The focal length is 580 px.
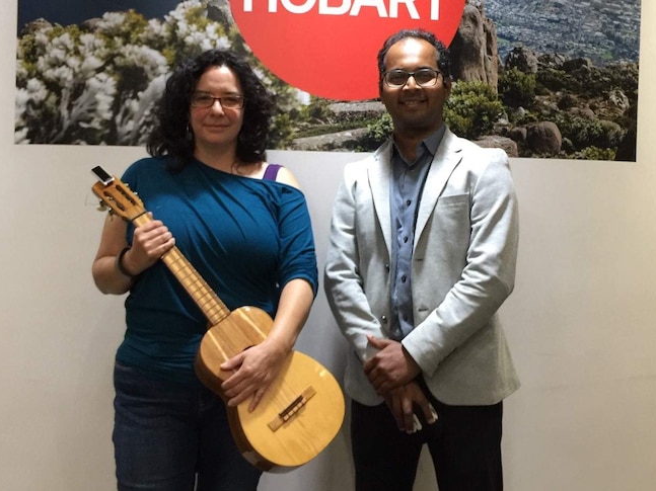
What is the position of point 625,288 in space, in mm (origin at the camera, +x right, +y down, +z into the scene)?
(1069, 153, 2082)

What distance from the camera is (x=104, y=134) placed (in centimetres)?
198

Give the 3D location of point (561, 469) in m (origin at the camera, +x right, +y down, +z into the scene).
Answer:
(0.84, 0.80, 2.08)

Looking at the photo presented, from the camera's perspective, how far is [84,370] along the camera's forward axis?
2032 millimetres

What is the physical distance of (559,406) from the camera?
2074mm

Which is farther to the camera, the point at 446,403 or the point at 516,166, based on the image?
the point at 516,166

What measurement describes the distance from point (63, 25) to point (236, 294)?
1.20m

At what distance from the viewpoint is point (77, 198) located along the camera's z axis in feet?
6.57

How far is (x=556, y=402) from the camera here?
6.80 ft

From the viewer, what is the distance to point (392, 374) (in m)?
1.45

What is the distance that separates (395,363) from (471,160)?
0.57 m

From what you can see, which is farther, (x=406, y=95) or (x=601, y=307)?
(x=601, y=307)

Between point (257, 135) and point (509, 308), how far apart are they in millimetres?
1086

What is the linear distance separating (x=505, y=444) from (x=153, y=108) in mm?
1700

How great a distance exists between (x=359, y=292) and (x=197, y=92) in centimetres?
68

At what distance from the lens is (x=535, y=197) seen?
6.71 ft

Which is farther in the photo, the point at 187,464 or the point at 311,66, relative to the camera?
the point at 311,66

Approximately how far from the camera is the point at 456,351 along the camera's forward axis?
1.50 metres

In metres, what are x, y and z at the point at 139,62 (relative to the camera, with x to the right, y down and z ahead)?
(-0.63, -0.62, 1.96)

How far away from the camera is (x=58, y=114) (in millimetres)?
1975

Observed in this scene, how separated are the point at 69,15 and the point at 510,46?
151cm
